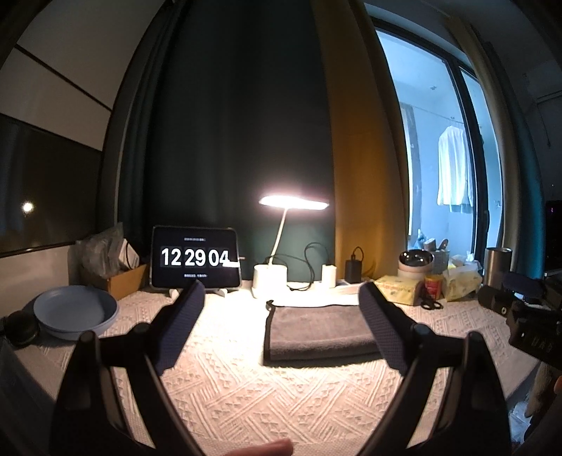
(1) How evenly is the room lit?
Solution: The lighting is uneven, with a bright glow around the middle of the table and dark areas towards the edges of the room.
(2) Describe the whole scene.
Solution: A table covered with a pale patterned cloth stands in front of tall dark and mustard-coloured curtains, with a lamp, a screen, a towel, basins and assorted small items on it. A window on the right shows a white garment hanging in a bluish space beyond. Dark gripper parts reach in from the bottom of the view.
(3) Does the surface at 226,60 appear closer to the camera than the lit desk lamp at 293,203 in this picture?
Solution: no
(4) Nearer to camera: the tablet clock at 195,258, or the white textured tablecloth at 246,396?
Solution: Should be the white textured tablecloth.
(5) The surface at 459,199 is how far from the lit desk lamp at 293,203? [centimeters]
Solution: Roughly 187.3 centimetres in a straight line.
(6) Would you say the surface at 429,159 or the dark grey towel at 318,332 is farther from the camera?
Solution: Probably the surface at 429,159.
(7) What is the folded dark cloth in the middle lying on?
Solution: It is lying on a pale, textured cloth that covers the table.
